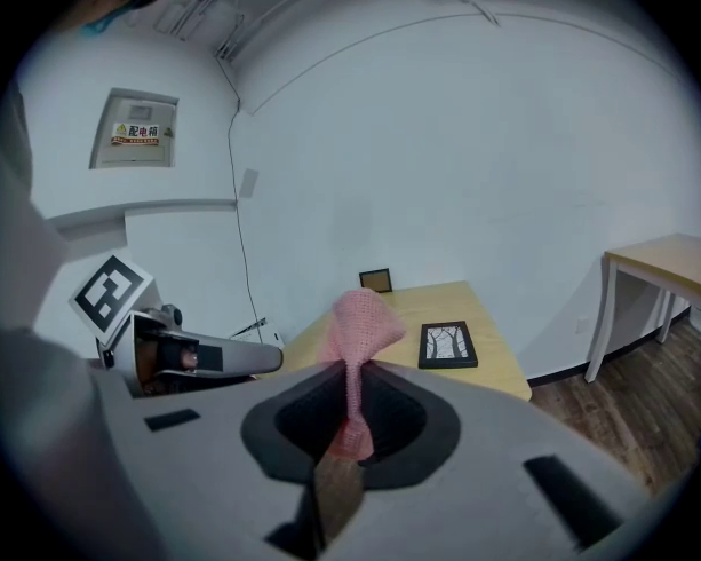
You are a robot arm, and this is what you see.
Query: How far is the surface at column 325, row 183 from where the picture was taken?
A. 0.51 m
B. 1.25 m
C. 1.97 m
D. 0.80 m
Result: D
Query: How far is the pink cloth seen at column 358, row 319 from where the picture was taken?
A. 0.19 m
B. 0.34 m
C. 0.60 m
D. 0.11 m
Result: D
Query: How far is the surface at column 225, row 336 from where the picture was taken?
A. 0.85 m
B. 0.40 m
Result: A
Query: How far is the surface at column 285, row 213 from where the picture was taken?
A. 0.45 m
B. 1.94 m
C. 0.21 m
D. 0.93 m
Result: D
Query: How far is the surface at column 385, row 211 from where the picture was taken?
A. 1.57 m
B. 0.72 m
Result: B
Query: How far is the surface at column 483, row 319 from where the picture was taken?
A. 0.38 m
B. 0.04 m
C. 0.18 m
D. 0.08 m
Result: A
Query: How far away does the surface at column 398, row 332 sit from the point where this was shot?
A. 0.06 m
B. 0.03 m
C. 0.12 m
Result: C
